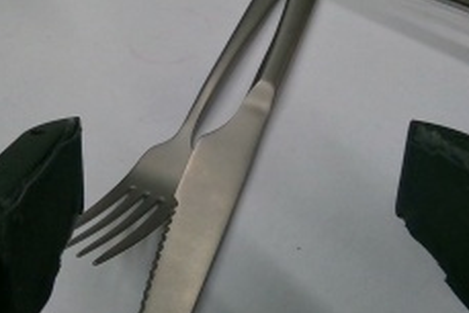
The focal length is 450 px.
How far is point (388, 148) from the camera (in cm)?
15.8
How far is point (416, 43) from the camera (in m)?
0.189
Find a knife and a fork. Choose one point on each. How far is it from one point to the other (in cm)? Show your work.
Knife: at (224, 150), depth ≈ 16.5 cm
Fork: at (140, 197), depth ≈ 15.5 cm
Gap in the image plane ≈ 3.4 cm
Depth gap = 16.5 - 15.5 = 1.0 cm
Straight-line distance = √(gap in the image plane² + depth gap²) = √(3.4² + 1.0²) = 3.5 cm
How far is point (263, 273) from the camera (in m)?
0.135
